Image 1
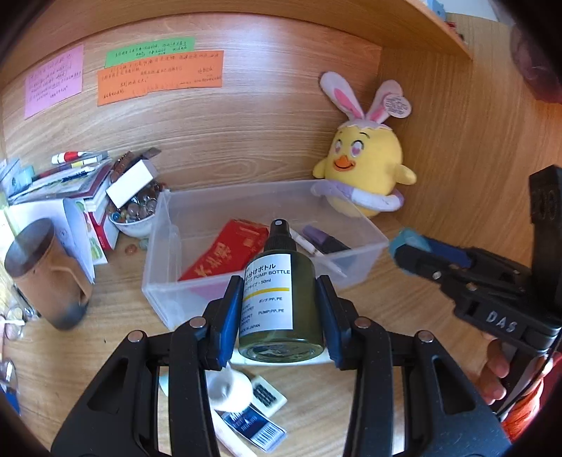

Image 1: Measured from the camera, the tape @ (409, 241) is 0.15 m away.
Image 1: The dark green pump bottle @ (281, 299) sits 0.09 m from the camera.
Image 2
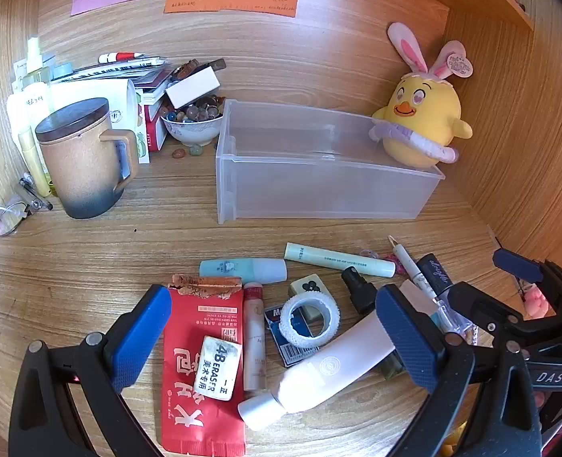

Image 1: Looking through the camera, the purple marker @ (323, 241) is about 0.30 m away.
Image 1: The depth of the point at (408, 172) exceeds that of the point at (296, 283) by 0.18 m.
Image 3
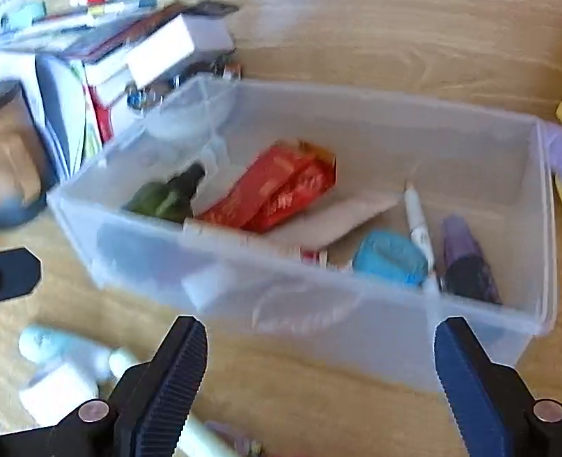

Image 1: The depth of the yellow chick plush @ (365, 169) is 0.32 m.
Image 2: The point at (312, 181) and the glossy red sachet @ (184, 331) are 0.17 m apart.
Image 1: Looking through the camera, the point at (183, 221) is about 0.30 m away.
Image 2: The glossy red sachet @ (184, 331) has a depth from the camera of 0.15 m.
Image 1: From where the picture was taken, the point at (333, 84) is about 0.32 m away.
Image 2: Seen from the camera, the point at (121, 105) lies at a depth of 0.21 m.
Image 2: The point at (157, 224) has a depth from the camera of 0.23 m.
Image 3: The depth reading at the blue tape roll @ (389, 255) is 0.23 m.
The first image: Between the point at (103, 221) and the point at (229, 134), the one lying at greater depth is the point at (229, 134).
